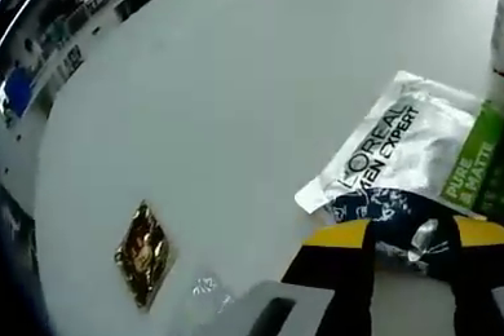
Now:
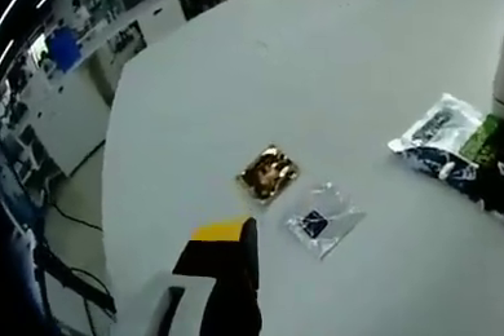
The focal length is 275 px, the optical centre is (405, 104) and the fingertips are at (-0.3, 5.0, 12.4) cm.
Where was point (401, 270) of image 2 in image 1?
out of view
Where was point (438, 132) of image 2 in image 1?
[395, 153]
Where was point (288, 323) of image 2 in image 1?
out of view
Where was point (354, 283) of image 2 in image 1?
out of view
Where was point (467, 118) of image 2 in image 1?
[446, 114]
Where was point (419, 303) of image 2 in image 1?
out of view
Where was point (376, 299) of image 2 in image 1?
out of view
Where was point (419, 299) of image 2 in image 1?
out of view
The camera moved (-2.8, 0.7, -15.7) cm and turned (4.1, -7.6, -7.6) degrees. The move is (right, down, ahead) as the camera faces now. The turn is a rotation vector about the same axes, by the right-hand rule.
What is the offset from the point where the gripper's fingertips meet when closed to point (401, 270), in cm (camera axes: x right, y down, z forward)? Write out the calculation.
Same point in image 1: out of view, so can't triangulate
Depth: about 19.7 cm
Right of the camera: about -0.3 cm
Down from the camera: about 13.8 cm
Offset = (right, down, depth) - fingertips = (-0.3, 13.8, 19.7) - (-0.3, 5.0, 12.4) = (0.0, 8.8, 7.3) cm
Between the fingers? no
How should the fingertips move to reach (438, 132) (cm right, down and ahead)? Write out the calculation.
Same point in image 1: (395, 153)
Lens distortion: small
With the camera's turn undone = (395, 153) rotated by (-4.1, 7.6, 7.6) degrees = (424, 174)
Parallax in y = 174 - 132 = 42 px
Pixels from centre = 174 - 104 = 70 px
Depth = (focal length * move down - pixels from centre * move ahead) / parallax = (275 * 0.7 - 70 * (-15.7)) / 42 = (192.5 - (-1099)) / 42 = 1291.5 / 42 = 30.8 cm
Right of the camera = (x - centre x) * depth / focal length = (438 - 405) * 30.8 / 275 = 3.7 cm
Down from the camera = (y - centre y) * depth / focal length = (132 - 104) * 30.8 / 275 = 3.1 cm
Offset = (right, down, depth) - fingertips = (3.7, 3.1, 30.8) - (-0.3, 5.0, 12.4) = (4.0, -1.9, 18.4) cm
Between the fingers? no
